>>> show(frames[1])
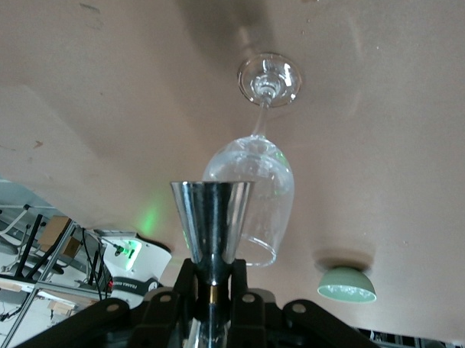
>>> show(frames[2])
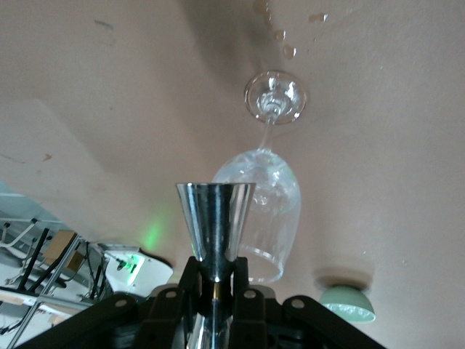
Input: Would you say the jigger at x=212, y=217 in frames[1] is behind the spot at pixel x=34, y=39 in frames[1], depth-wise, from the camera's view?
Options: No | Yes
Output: No
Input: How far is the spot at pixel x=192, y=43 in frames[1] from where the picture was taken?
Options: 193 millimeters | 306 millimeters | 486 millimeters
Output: 306 millimeters
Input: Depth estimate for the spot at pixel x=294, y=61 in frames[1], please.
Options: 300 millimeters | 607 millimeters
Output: 300 millimeters
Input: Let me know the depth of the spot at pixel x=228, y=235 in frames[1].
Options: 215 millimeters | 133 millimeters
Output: 133 millimeters
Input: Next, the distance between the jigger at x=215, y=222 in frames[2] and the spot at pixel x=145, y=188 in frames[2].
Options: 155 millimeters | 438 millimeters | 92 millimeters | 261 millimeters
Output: 438 millimeters
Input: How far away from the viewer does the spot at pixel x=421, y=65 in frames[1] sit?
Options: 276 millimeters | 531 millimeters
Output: 276 millimeters
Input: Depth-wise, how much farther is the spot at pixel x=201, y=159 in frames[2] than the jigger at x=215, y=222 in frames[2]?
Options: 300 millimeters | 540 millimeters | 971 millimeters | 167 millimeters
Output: 300 millimeters
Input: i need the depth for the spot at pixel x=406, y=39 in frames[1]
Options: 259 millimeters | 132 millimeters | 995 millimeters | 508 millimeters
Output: 259 millimeters
